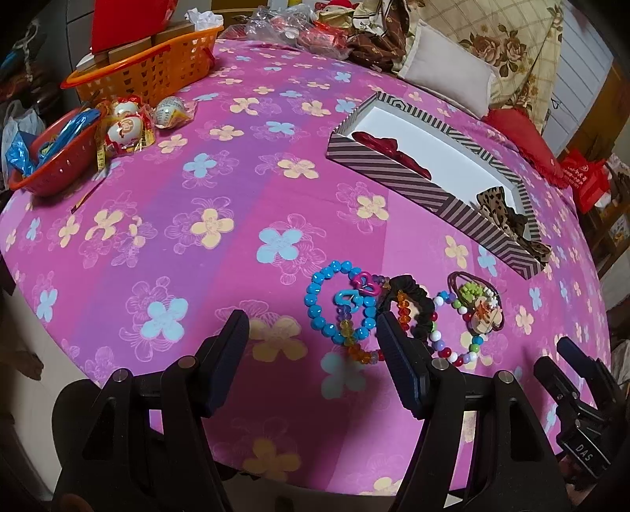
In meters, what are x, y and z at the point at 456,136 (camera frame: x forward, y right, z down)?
(0.339, 0.261, -0.219)

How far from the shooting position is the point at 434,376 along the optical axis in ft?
0.22

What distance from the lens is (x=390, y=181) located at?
0.820 ft

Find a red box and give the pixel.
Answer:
(126, 23)

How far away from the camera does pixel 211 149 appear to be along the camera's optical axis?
248 millimetres

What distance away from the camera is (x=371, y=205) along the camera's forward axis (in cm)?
24.1

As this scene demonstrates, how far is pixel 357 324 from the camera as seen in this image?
0.17m

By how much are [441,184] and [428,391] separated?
0.30m

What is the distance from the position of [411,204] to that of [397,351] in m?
0.21

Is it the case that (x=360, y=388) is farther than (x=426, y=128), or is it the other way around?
(x=426, y=128)

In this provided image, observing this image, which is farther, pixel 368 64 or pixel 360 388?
pixel 368 64

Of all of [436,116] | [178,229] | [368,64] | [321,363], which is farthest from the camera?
[368,64]

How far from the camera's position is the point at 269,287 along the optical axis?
0.588 ft

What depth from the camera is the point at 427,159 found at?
313mm

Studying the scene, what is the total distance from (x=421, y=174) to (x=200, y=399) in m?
0.26

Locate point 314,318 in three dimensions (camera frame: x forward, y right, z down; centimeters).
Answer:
(17.1, 0.2, 4.4)

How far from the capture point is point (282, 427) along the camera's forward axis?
131mm

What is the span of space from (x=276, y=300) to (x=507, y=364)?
244 millimetres
